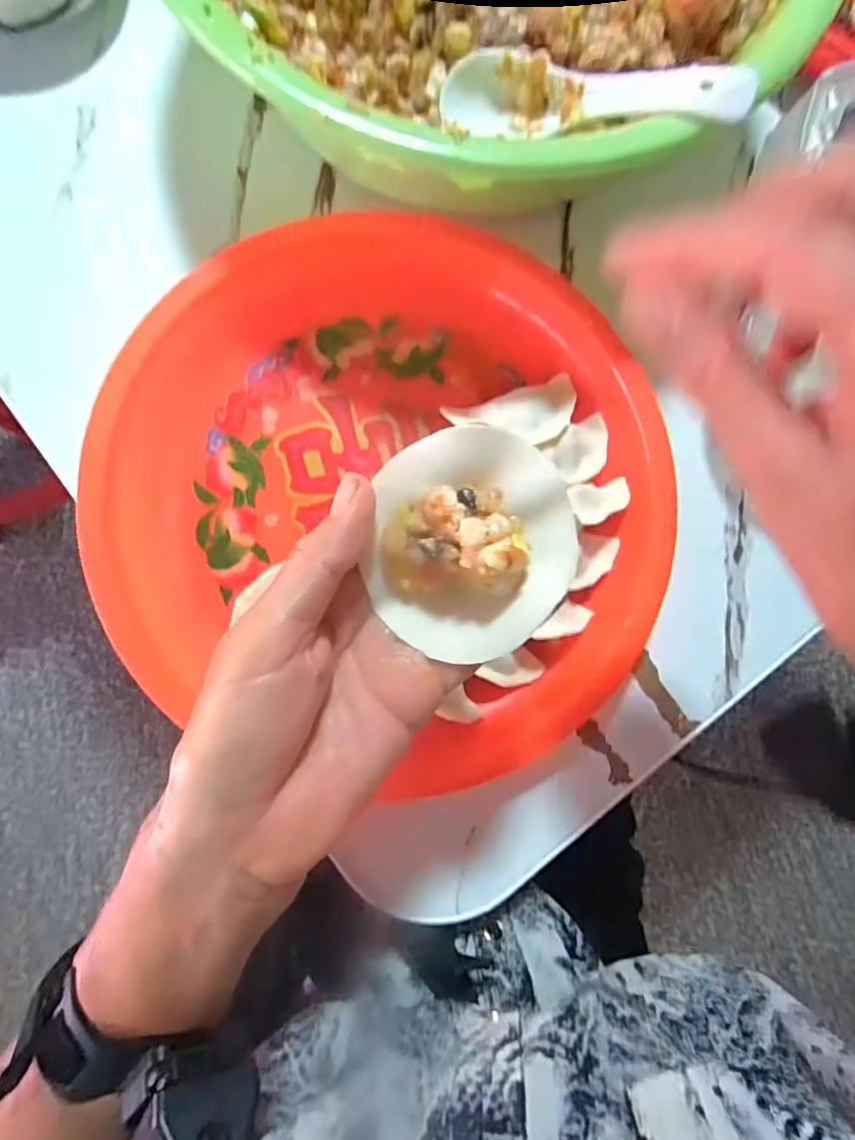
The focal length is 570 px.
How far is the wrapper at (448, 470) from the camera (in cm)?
19.0
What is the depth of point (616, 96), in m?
0.244
